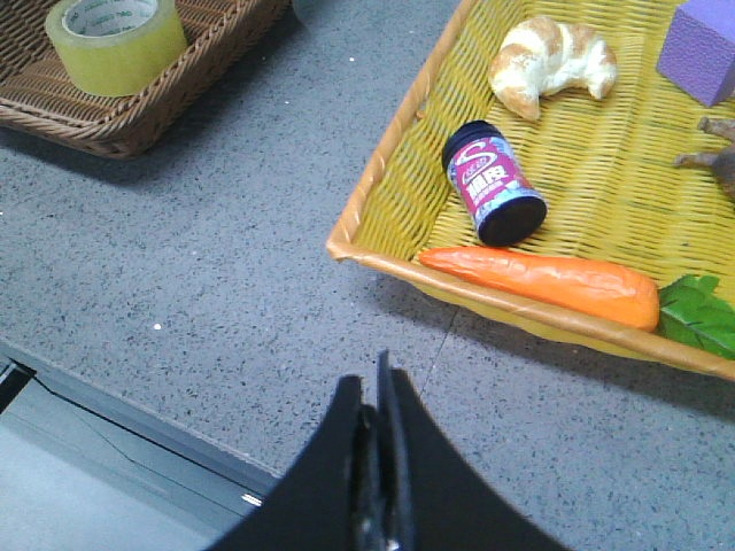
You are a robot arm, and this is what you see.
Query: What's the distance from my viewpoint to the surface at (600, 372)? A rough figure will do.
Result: It's 34cm away.
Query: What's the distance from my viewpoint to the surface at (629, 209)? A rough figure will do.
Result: It's 40cm away.
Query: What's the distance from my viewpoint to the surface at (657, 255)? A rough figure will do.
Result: It's 38cm away.
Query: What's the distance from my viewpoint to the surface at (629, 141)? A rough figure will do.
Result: It's 45cm away.
